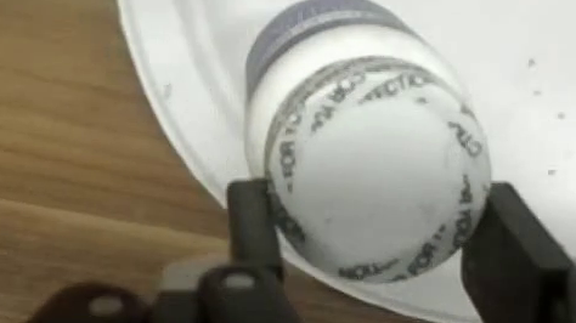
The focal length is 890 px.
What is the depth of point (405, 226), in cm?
15.5
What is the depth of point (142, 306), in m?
0.120
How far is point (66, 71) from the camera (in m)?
0.266
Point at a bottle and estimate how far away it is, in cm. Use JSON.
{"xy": [367, 149], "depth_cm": 15.3}
